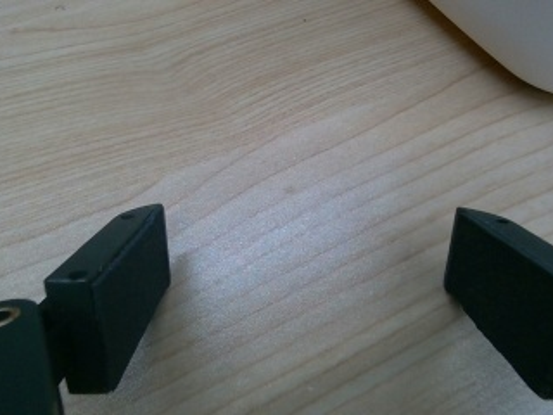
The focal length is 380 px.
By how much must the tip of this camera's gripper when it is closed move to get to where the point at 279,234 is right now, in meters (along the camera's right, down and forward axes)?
(-0.008, 0.001, -0.004)

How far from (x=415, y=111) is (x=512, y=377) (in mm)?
86

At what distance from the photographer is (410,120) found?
0.426 feet

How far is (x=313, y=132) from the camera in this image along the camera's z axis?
0.126m

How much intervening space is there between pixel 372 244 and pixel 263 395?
0.049m

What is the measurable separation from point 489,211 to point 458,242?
0.125ft

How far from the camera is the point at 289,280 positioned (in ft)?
0.334

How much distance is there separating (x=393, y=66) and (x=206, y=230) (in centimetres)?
9.5

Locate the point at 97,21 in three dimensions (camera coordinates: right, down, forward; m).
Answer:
(-0.073, -0.076, 0.151)

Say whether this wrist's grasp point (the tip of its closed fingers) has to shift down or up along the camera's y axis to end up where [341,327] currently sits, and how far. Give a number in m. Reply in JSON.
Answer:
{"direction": "down", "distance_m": 0.024}

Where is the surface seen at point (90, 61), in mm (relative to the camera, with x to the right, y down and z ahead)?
(-71, -56, 140)

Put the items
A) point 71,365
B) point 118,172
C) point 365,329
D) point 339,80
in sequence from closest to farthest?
point 71,365, point 365,329, point 118,172, point 339,80

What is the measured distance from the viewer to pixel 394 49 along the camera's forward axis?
0.147m

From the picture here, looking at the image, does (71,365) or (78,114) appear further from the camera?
(78,114)

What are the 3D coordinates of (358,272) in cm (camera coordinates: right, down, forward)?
(2.3, 1.8, 10.4)

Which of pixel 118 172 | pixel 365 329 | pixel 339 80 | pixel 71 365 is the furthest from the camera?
pixel 339 80

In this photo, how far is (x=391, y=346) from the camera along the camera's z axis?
0.094m

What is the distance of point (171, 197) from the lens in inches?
4.46

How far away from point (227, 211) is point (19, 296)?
6.0 cm

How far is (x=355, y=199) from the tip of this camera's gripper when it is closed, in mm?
18

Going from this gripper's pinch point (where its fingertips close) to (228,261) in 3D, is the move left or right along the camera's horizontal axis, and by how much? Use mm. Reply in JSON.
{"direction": "left", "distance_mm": 22}

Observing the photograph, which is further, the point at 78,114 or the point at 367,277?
the point at 78,114

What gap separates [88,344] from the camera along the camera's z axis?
0.206ft

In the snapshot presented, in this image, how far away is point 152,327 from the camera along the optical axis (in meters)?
0.095

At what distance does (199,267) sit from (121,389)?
0.035 metres

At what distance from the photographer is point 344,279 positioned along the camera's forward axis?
0.336 ft
